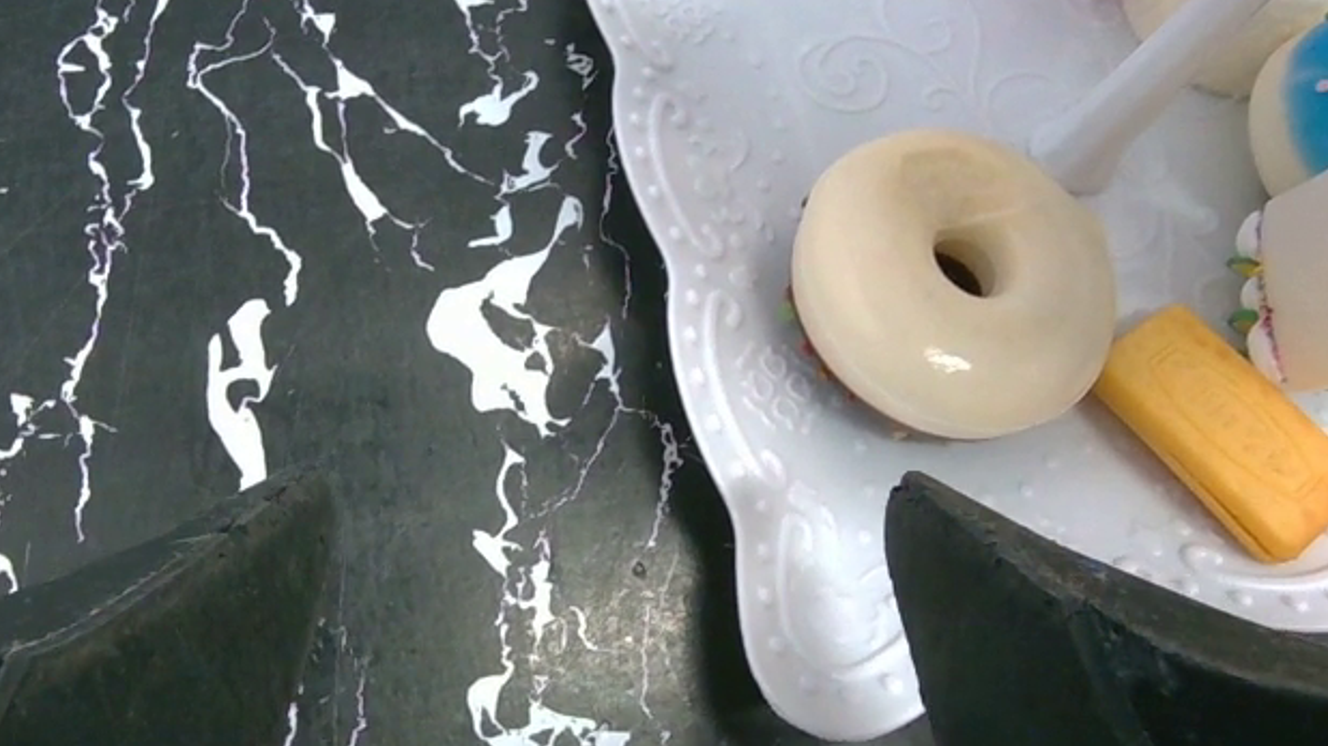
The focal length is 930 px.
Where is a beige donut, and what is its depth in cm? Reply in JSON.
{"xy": [972, 366], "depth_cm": 18.0}
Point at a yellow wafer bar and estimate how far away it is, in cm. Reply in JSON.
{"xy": [1268, 474], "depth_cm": 19.2}
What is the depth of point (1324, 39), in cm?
22.2
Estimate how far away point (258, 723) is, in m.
0.120
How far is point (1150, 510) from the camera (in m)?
0.197
